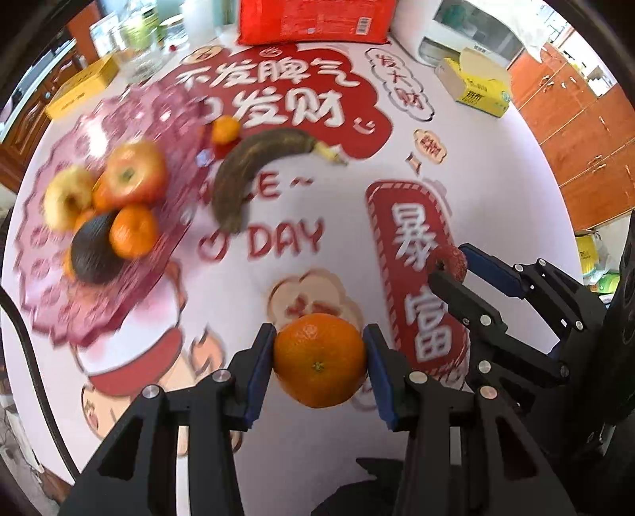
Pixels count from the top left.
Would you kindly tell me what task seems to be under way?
Picking up and sorting fruit
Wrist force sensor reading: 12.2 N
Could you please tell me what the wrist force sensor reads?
The wrist force sensor reads 12.2 N.
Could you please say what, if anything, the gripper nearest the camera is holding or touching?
It is holding a round orange fruit between its two jaws.
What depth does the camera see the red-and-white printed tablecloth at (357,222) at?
Depth: 0.230 m.
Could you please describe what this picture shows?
A robot's black gripper is around an orange fruit above a table with a decorated cloth, where a pink dish of fruit, a darkened banana and some packages also sit.
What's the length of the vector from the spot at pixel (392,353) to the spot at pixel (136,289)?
I get 0.153 m.
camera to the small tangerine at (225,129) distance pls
I'd estimate 0.209 m.
